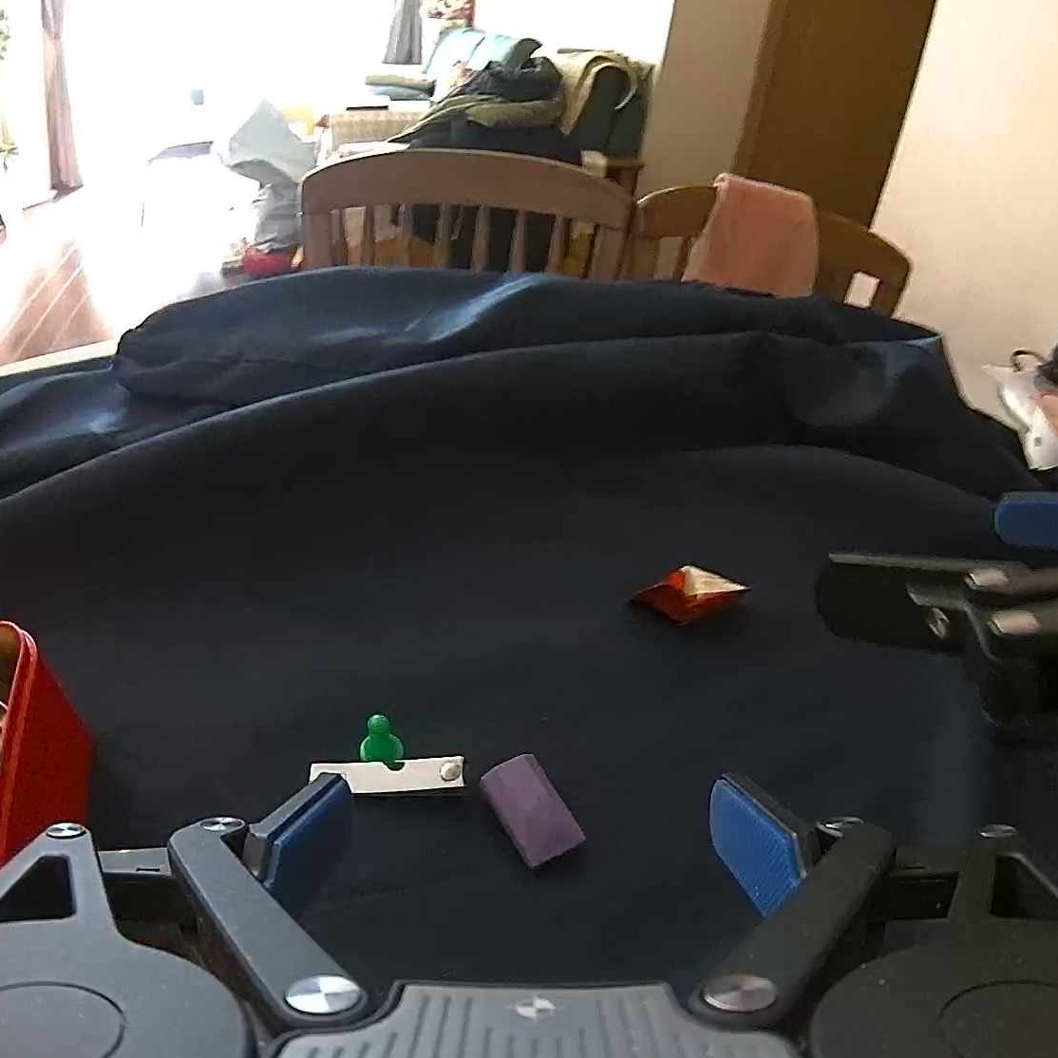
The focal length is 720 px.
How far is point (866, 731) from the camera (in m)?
0.285
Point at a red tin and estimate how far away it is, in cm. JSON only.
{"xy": [38, 724], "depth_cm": 19.2}
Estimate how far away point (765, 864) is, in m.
0.116
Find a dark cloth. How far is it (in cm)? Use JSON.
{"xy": [446, 515], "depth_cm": 33.6}
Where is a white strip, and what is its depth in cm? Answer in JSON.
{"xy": [389, 776], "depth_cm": 24.2}
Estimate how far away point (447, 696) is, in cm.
27.6
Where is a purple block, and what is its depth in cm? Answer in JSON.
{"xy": [532, 809], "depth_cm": 23.5}
